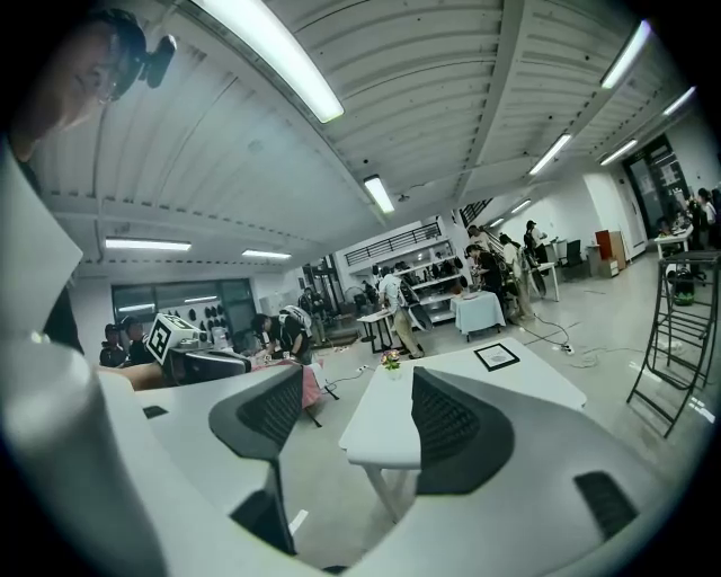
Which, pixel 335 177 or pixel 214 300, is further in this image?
pixel 214 300

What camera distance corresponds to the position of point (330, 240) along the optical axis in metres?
4.584

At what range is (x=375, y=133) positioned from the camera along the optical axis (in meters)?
1.552

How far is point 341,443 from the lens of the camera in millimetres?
468

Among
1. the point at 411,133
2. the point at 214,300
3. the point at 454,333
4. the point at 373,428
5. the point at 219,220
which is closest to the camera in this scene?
the point at 373,428

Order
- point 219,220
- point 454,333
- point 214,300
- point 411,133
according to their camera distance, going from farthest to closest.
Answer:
point 214,300
point 454,333
point 219,220
point 411,133

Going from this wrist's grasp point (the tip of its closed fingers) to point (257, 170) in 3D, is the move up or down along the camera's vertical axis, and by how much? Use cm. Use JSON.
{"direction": "up", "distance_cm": 138.0}

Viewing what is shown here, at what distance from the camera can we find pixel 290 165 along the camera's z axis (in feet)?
5.546

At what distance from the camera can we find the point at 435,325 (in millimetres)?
3830

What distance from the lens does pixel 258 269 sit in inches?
184.09

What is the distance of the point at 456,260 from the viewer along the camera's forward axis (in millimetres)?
3400

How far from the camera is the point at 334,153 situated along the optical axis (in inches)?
58.39

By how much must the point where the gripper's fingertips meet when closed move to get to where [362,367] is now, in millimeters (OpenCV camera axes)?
(20, 1397, 2699)

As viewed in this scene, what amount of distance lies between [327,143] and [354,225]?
9.530 feet

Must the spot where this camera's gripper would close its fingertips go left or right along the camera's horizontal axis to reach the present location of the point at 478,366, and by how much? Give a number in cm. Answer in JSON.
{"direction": "right", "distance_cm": 54.1}

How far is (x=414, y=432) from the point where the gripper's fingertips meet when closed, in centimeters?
57.8

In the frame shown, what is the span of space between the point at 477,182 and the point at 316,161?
3.569 metres

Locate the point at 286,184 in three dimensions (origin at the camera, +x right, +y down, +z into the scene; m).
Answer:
(-1.012, -1.369, 2.004)

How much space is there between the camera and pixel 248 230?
2.699 meters

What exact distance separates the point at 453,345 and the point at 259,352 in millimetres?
4431

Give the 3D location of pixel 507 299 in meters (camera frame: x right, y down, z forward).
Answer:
(3.392, 0.327, 3.239)

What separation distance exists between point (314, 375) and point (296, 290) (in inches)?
156.18

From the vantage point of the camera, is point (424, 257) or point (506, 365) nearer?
point (506, 365)

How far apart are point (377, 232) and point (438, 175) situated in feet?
6.881

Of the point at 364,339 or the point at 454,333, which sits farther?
the point at 364,339

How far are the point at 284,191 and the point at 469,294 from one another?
3489mm

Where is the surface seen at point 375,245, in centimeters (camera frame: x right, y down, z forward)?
(40.1, -112.7, 469.8)
